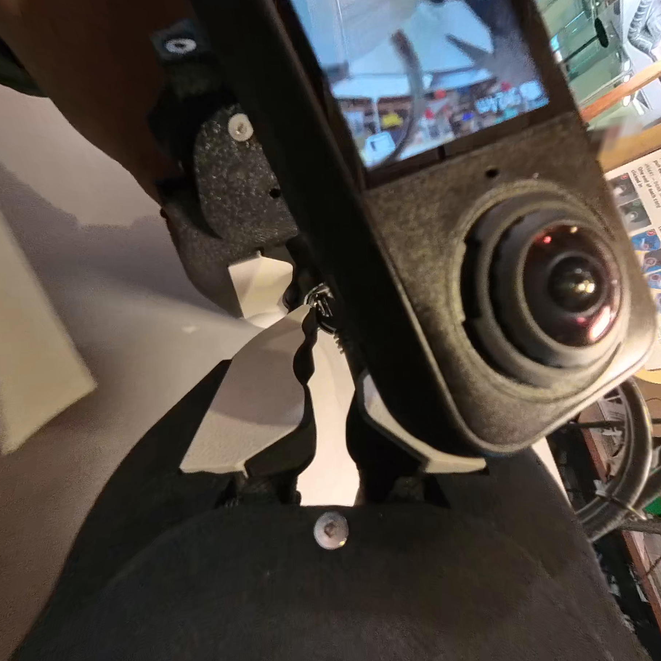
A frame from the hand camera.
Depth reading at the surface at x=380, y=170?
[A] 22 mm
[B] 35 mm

B

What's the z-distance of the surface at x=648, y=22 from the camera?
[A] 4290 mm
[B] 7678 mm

A

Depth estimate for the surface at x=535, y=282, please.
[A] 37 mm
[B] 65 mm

A

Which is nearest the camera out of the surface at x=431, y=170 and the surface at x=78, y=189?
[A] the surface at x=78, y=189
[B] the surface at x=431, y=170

B

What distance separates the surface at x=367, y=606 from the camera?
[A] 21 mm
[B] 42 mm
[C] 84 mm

B

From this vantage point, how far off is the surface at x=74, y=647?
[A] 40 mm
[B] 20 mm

A

